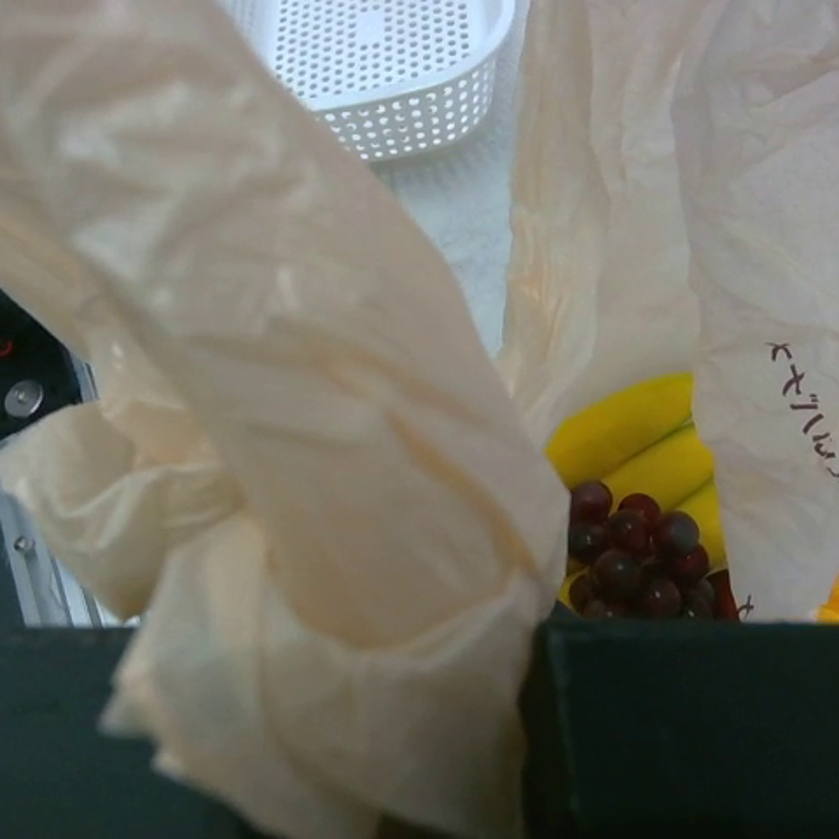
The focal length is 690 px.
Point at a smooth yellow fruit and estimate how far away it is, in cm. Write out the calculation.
Pixel: (668, 471)
Edge pixels: (645, 449), (679, 502)
Size in the image = √((679 - 645)² + (502 - 449)²) = 63 px
True size ≈ 3.5 cm
Distance = focal length · true size / size in the image = 690 · 3.5 / 63 = 38.3 cm
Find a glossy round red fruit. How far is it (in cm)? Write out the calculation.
Pixel: (617, 575)
Edge pixels: (606, 553), (629, 599)
Size in the image = √((629 - 606)² + (599 - 553)²) = 51 px
True size ≈ 2.4 cm
Distance = focal length · true size / size in the image = 690 · 2.4 / 51 = 32.5 cm
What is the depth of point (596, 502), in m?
0.366
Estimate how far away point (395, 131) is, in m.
0.488
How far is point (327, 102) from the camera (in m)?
0.446
